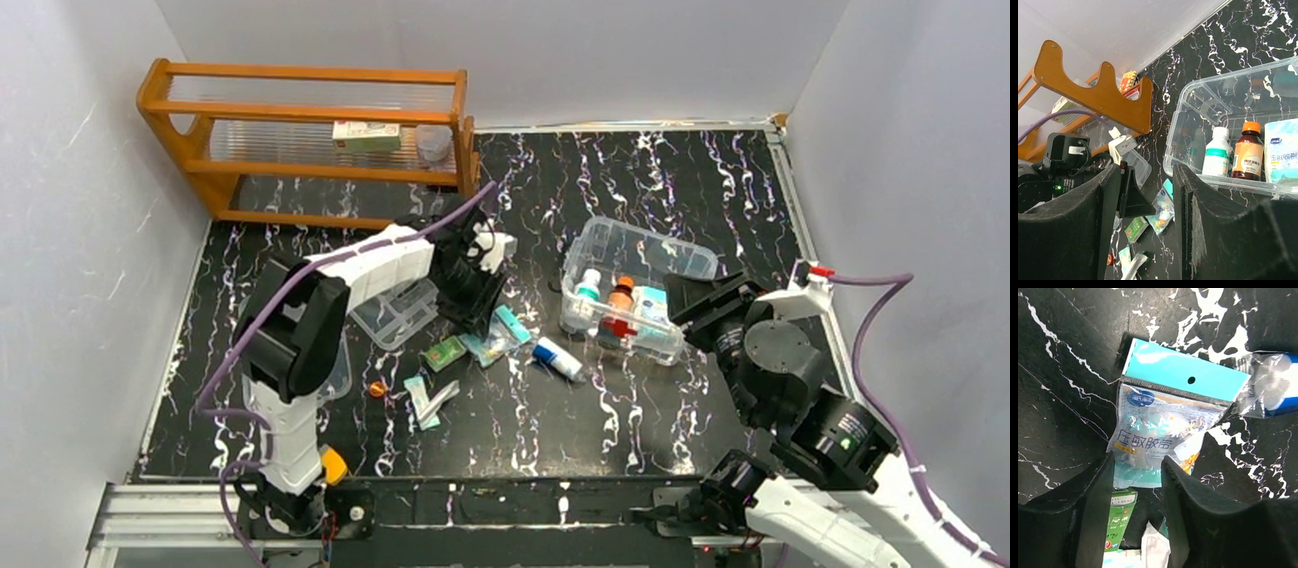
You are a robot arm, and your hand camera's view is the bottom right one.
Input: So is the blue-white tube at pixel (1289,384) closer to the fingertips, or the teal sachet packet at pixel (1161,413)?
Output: teal sachet packet
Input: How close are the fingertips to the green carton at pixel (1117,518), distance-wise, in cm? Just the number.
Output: 4.9
